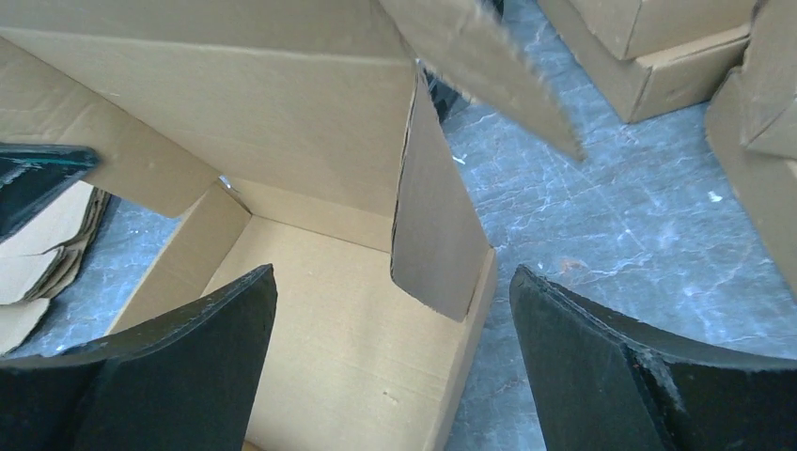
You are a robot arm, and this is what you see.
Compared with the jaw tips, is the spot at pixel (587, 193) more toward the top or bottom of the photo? Top
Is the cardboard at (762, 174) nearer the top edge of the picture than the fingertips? Yes
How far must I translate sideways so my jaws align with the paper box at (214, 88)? Left 8.0 cm
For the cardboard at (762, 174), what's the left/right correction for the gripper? Right 25.8 cm
